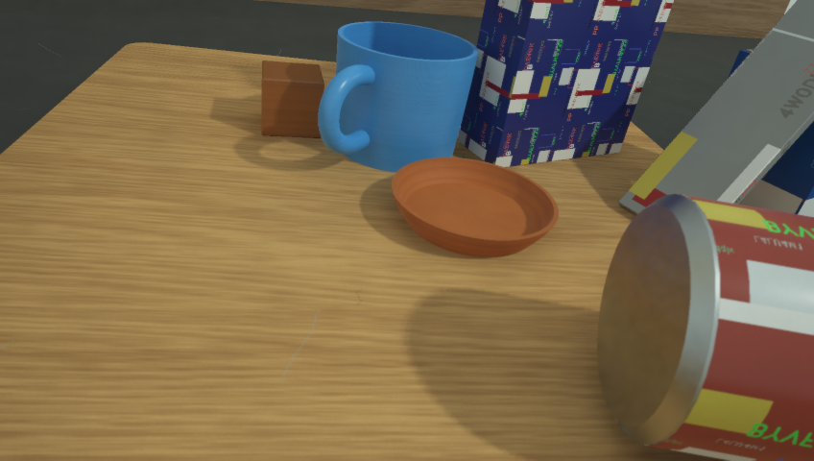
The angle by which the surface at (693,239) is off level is 48°.
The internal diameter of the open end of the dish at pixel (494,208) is 76 mm.
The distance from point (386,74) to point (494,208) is 86 mm.
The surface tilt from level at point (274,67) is 0°.
